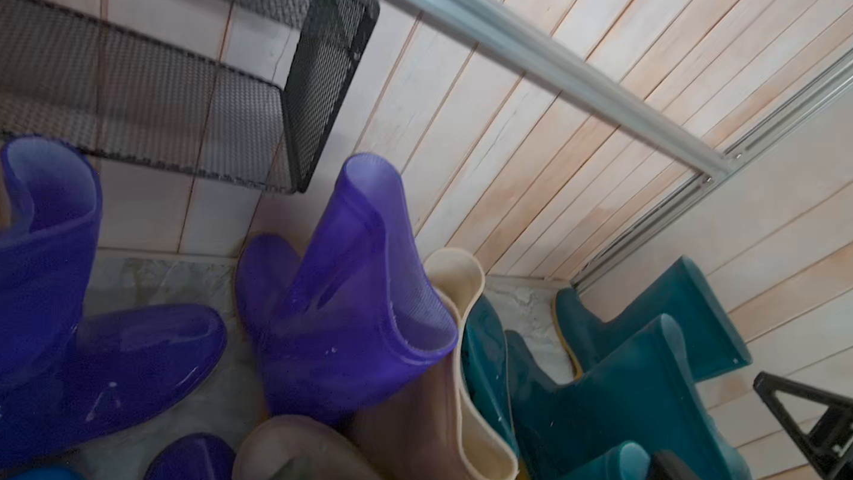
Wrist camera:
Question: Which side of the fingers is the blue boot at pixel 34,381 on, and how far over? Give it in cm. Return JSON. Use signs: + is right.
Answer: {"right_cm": -27.5}

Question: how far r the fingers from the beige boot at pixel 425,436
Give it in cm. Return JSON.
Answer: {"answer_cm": 20.7}

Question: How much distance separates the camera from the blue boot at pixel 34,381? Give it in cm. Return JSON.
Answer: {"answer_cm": 24.6}

